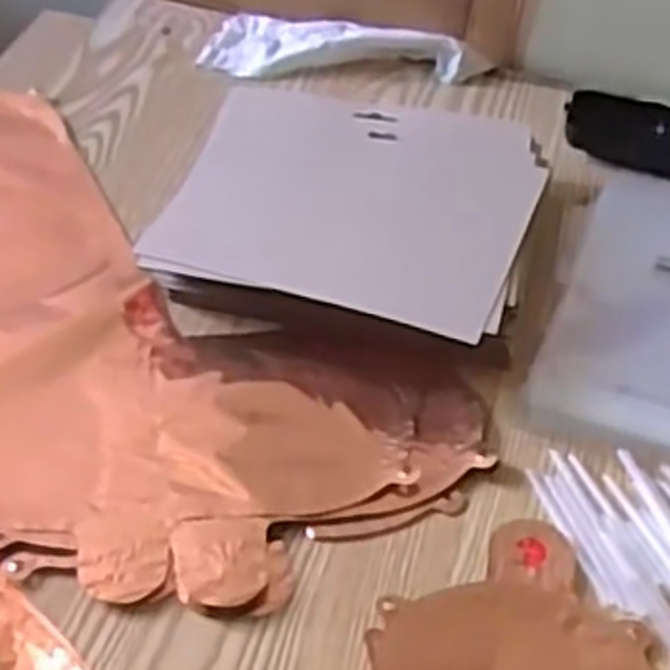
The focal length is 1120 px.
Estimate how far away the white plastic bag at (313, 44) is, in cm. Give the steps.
Endpoints: (203, 46), (462, 49)
True span ≈ 18.6 cm
Span in pixels = √((462 - 203)² + (49 - 46)²) = 259 px
Depth = focal length × true span / span in pixels = 1120 × 18.6 / 259 = 80.4 cm
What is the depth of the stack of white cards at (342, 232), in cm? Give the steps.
Endpoints: (195, 162), (522, 241)
True span ≈ 19.4 cm
Span in pixels = √((522 - 195)² + (241 - 162)²) = 336 px
Depth = focal length × true span / span in pixels = 1120 × 19.4 / 336 = 64.7 cm
